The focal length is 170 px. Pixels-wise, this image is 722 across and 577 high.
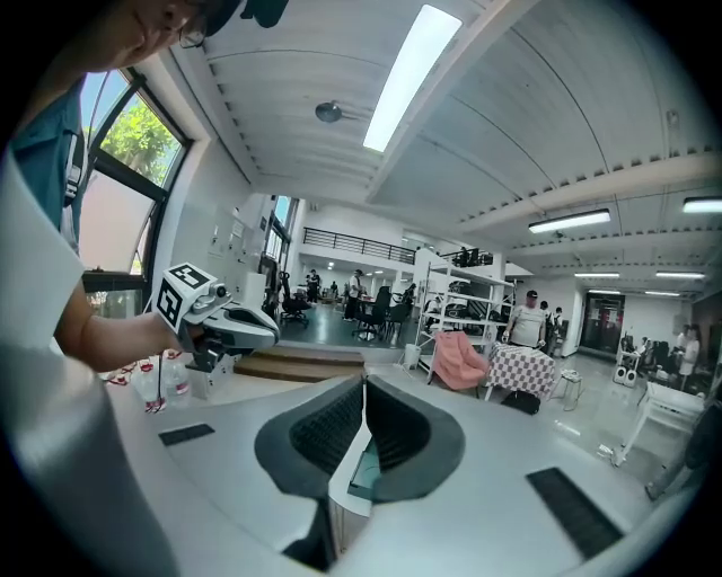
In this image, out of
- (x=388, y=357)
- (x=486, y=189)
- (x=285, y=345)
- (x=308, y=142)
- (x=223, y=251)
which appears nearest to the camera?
(x=223, y=251)

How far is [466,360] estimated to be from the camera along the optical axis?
246.5 cm

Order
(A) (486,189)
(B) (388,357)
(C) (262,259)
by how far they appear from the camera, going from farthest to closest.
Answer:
(C) (262,259)
(B) (388,357)
(A) (486,189)

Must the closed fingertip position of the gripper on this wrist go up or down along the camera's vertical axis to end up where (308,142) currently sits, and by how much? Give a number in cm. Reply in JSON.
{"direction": "up", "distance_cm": 207.9}

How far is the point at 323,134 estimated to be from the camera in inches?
65.89

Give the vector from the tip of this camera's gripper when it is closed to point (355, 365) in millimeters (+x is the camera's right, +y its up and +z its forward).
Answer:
(-122, -1208, 2662)

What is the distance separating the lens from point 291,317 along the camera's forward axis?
445.8 centimetres

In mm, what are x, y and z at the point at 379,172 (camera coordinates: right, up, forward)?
(227, 1679, 2116)

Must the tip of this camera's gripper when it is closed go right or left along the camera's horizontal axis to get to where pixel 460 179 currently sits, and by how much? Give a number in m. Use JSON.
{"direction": "right", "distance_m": 1.470}

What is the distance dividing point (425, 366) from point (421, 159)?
11.535 feet

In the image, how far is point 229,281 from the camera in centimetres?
176.9

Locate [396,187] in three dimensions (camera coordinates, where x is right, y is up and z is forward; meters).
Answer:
(0.575, 1.818, 2.674)

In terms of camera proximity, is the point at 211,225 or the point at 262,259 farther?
the point at 262,259

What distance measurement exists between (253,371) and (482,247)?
18.056 ft

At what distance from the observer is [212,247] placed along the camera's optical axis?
1.359 meters

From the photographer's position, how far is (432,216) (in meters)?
3.342

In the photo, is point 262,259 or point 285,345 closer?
point 285,345

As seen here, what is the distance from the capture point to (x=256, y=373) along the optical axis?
2036 millimetres

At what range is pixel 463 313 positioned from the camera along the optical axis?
315.3cm

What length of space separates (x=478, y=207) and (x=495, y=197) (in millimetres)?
461

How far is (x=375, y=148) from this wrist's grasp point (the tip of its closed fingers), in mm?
1982

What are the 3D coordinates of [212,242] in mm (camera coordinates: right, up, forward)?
(-1512, 492, 1349)

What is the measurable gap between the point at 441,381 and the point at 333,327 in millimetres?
2861

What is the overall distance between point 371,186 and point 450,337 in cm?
287.2

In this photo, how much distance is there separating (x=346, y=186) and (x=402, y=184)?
100.2 centimetres

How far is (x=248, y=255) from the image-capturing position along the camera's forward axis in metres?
2.193

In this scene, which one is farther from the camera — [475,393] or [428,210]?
[428,210]
